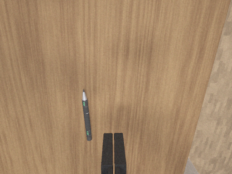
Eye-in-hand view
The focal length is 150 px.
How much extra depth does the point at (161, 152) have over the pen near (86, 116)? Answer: 1.8 inches
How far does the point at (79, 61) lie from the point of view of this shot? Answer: 8.5 inches
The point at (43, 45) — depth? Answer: 8.1 inches
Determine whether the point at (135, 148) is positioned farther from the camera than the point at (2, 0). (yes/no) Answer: yes
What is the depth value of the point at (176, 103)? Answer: 9.8 inches
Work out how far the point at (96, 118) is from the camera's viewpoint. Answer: 9.9 inches
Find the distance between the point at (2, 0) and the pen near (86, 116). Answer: 7.4 inches
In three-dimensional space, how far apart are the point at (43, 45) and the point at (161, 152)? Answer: 10.7 inches
